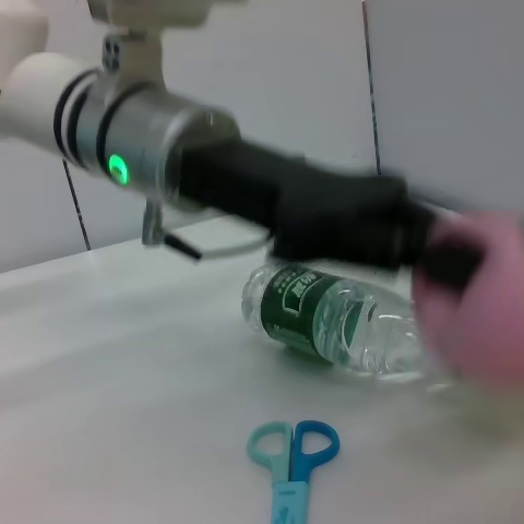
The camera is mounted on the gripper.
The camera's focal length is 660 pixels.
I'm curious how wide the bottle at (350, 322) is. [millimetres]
57 mm
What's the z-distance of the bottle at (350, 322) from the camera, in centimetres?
42 cm
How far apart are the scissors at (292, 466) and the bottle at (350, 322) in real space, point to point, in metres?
0.10 m
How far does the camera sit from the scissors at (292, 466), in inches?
15 in
